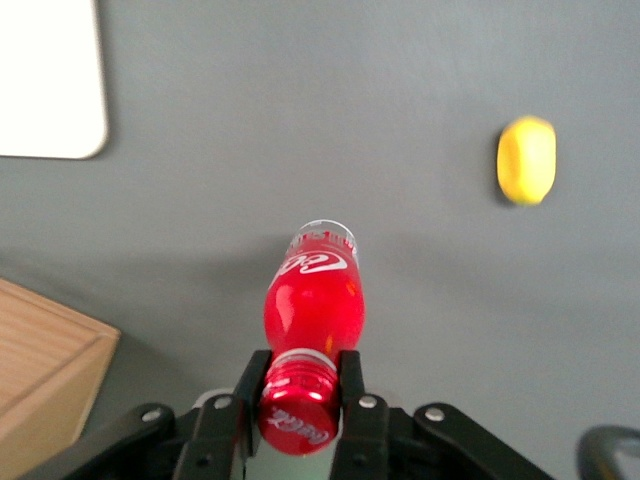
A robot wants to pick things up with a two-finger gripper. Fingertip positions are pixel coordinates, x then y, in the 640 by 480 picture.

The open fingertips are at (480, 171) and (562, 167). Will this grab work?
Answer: Yes

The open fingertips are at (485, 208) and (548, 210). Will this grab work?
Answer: No

